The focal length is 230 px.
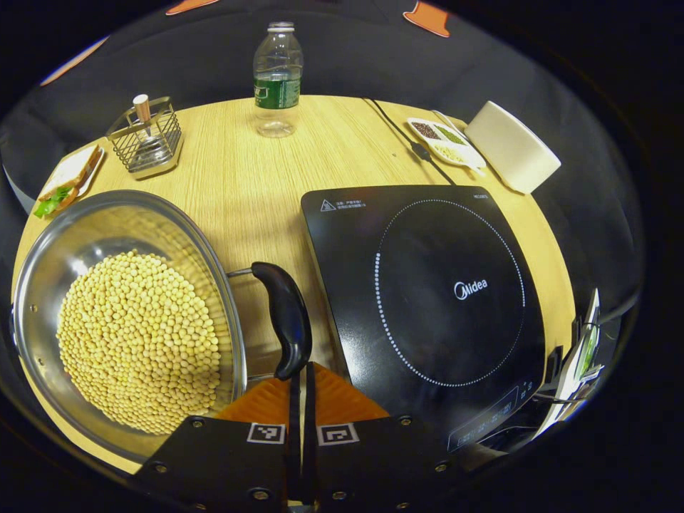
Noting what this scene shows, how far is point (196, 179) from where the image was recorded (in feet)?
0.717

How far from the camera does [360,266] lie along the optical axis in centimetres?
15.8

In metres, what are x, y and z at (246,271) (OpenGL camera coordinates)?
(-0.080, -0.014, -0.180)

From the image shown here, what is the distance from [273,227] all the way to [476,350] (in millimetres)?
223

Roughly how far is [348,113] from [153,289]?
0.444 metres

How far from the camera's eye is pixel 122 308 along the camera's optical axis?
0.131 meters

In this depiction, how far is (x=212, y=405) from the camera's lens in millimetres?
123

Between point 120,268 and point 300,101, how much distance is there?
1.475ft

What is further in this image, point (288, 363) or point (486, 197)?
point (486, 197)

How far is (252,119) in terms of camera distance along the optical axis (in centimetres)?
29.7

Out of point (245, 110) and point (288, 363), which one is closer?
point (288, 363)

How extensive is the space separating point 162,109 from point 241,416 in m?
0.343

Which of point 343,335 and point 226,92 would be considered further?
point 226,92

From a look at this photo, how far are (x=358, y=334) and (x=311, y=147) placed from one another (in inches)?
10.70

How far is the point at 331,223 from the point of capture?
0.554 ft

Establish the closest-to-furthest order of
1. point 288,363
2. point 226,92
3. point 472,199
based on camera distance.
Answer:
1. point 288,363
2. point 472,199
3. point 226,92

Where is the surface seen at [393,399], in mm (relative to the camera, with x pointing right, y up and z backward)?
(41, -108, -124)

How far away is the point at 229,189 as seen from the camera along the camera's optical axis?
0.220 metres

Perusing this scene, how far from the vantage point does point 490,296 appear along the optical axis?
0.175 meters

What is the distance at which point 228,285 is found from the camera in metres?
0.118

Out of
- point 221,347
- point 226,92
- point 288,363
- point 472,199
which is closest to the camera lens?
point 288,363

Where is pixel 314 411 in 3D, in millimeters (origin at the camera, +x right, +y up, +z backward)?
(-8, -77, -78)

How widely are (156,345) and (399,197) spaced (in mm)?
262
